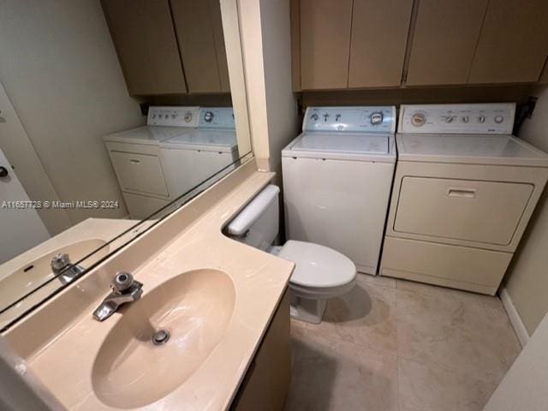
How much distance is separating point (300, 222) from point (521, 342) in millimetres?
1461

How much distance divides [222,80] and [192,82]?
0.63ft

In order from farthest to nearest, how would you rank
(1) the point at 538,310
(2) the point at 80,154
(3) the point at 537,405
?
1. (1) the point at 538,310
2. (2) the point at 80,154
3. (3) the point at 537,405

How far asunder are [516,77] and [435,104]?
1.49 ft

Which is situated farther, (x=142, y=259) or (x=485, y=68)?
(x=485, y=68)

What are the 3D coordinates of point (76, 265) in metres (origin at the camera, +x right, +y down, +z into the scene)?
(-0.60, 0.18, 0.77)

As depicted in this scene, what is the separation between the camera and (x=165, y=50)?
4.58 feet

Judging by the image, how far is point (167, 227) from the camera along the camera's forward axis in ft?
3.38

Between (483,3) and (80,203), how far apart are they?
7.03 ft

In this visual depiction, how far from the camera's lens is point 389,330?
1.57 meters

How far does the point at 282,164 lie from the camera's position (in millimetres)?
1716

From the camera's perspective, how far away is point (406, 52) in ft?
5.23

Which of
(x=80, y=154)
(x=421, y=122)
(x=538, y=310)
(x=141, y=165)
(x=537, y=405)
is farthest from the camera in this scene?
(x=421, y=122)

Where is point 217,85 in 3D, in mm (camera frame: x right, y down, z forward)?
(-346, -731, 1543)

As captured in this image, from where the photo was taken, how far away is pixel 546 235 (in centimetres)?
136

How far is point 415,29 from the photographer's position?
1.51 m

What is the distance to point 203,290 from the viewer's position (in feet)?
3.05

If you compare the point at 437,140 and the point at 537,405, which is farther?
the point at 437,140

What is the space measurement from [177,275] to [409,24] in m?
1.86

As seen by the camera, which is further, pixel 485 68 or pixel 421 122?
pixel 421 122

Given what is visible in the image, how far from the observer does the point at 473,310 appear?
5.46 feet

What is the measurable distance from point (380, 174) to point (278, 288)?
3.48 ft

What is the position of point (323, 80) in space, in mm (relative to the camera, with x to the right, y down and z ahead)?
(348, -887, 1796)
